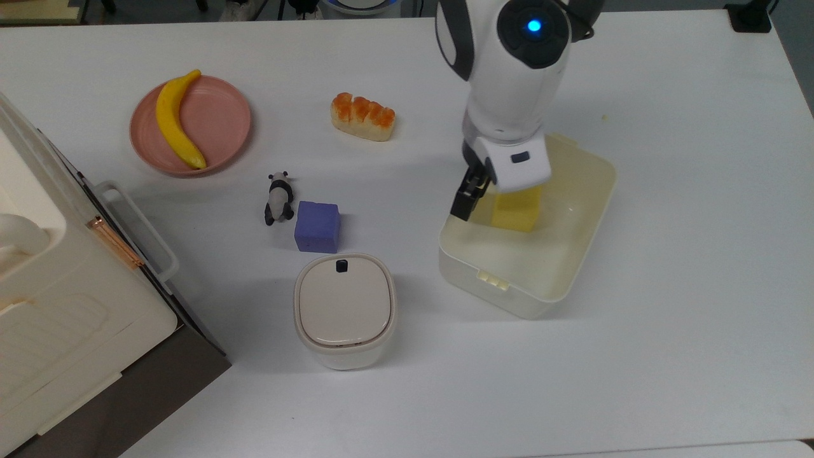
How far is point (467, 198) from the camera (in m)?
0.727
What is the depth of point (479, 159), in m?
0.692
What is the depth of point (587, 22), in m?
0.605
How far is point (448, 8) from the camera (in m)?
0.583
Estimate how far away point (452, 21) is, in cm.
58.0
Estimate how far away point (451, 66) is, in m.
0.607
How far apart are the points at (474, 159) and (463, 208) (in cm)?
7.8
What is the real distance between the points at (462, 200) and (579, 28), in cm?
24.6
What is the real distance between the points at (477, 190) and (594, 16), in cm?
26.4
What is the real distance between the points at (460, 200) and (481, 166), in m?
0.057
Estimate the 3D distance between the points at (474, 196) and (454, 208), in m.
0.047
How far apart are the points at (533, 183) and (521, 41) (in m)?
0.176
